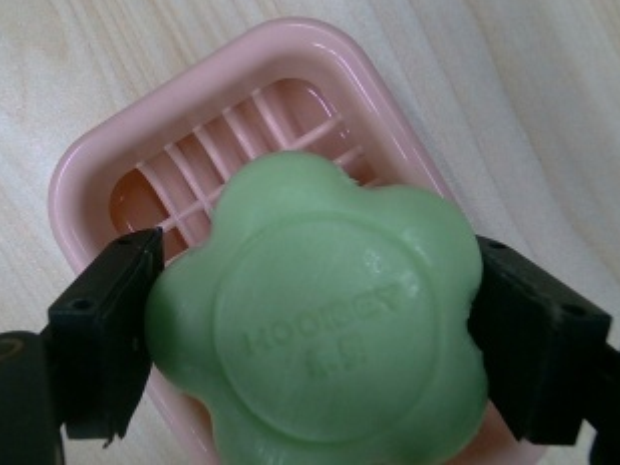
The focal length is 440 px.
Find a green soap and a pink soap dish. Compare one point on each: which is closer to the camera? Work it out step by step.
Green soap: pixel (305, 313), depth ≈ 6.7 cm
Pink soap dish: pixel (285, 91), depth ≈ 11.3 cm
Compare the depths: 6.7 < 11.3
Answer: green soap
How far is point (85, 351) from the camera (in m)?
0.063
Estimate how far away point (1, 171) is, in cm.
13.8
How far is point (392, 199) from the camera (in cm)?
7.3
